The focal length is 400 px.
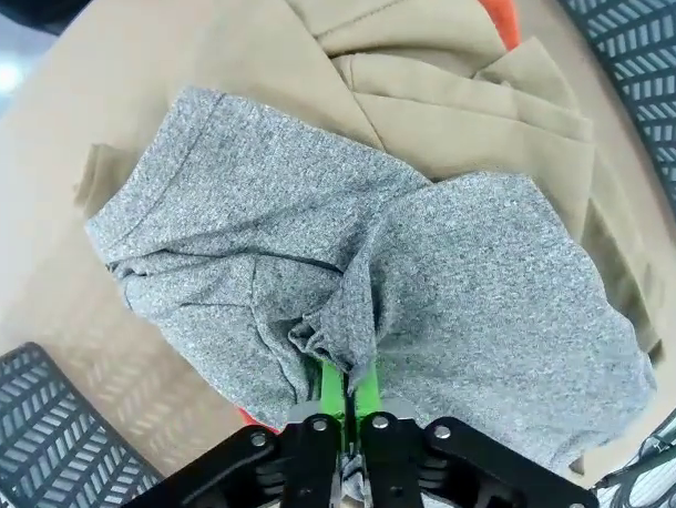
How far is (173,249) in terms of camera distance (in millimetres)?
134

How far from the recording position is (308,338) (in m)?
0.139

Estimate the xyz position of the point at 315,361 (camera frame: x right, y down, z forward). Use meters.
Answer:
(-0.008, 0.039, 0.142)

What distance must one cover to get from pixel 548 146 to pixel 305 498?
129 millimetres

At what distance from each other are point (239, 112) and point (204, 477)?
10.5 cm

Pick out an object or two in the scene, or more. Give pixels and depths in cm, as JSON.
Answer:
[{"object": "heathered grey garment", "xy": [480, 277], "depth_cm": 12.3}]

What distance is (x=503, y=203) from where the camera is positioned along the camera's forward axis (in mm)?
117

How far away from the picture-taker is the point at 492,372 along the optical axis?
135mm

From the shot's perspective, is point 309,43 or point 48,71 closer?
point 309,43

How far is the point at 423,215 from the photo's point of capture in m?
0.121

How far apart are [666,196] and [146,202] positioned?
34.6 cm

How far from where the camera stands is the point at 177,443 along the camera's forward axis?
0.877 ft

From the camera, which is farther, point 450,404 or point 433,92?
point 450,404

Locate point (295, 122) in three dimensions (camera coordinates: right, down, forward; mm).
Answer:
(-13, -42, 122)

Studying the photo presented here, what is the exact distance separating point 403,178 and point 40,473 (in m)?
0.267

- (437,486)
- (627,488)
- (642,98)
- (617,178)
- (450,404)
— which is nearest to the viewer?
(437,486)

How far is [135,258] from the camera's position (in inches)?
5.39

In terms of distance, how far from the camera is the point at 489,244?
120 millimetres
